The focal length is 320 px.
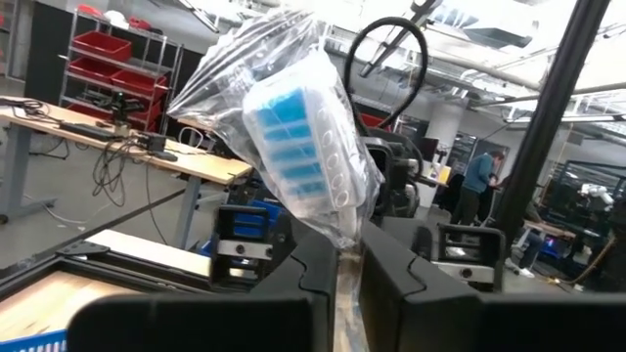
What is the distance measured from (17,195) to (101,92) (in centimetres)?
275.4

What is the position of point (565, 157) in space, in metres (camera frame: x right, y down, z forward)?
(3.662, -0.307, 4.583)

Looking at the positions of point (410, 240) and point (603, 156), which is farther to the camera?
point (603, 156)

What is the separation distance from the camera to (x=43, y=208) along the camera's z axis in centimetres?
244.2

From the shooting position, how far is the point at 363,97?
4860 mm

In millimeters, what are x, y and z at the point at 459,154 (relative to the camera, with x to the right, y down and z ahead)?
(2076, -360, 4562)

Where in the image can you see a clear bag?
[292, 147]

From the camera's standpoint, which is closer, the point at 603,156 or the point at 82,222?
the point at 82,222

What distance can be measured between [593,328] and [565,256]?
554.2 centimetres

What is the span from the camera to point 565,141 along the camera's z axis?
461.1 cm

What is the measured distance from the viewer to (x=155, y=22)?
15.327 ft

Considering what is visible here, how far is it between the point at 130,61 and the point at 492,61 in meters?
5.142

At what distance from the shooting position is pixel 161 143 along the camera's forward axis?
76.01 inches

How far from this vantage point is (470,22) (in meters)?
3.770

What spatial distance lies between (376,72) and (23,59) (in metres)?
4.880

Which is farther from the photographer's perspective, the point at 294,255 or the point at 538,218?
the point at 538,218

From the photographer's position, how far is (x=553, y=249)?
435.5 centimetres

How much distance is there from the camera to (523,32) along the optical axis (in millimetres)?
3670
